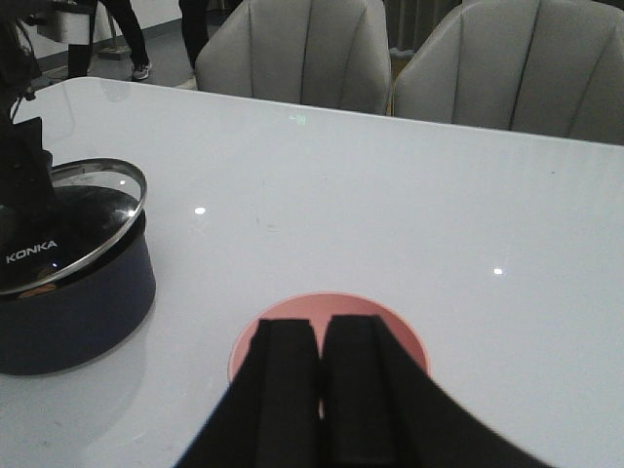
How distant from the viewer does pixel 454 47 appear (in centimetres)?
102.5

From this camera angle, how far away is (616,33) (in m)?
0.900

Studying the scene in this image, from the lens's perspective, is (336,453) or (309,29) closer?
(336,453)

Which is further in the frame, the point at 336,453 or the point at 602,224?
the point at 602,224

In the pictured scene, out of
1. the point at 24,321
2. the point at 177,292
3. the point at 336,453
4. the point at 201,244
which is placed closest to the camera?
the point at 336,453

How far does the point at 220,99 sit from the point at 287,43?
32.6cm

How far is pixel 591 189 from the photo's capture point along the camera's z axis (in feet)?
2.069

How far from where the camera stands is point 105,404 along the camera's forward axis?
36.8cm

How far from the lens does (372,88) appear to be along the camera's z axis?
3.424ft

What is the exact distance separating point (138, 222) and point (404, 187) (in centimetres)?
35.8

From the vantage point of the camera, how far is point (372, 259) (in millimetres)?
513

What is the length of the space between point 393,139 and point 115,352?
1.754 feet

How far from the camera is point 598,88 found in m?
0.912

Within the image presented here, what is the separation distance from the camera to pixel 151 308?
45.4 centimetres

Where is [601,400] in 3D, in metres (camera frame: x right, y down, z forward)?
(0.221, 0.134, 0.366)

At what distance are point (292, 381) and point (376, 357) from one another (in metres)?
0.019

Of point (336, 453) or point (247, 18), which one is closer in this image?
point (336, 453)

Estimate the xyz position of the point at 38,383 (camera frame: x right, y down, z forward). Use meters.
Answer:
(-0.214, 0.127, 0.383)

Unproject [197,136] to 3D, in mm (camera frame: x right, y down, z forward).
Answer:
(-186, -143, 802)

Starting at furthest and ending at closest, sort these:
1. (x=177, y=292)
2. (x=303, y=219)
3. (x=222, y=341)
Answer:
1. (x=303, y=219)
2. (x=177, y=292)
3. (x=222, y=341)

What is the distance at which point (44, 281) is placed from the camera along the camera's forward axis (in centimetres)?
34.5

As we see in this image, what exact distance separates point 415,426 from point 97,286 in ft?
1.136

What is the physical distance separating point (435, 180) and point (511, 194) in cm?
9.7
